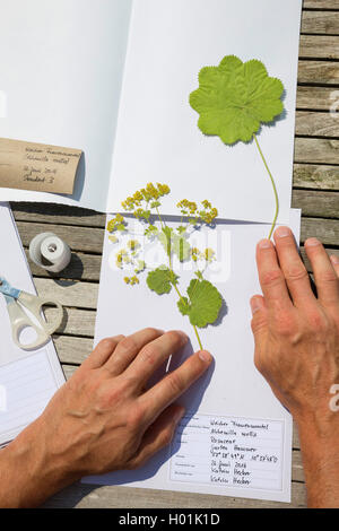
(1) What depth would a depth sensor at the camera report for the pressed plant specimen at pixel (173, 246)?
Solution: 60.3 centimeters.
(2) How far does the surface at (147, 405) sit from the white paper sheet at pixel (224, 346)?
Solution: 10.1 centimeters.
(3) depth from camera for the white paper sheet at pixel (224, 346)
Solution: 58.5 centimeters.
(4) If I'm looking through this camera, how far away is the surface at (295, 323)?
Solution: 55.0 centimeters.
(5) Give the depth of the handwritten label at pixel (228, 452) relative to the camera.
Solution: 57.1 centimeters.
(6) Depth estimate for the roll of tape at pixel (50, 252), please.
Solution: 58.6 centimeters.
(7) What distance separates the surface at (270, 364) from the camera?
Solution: 55.8 centimeters.
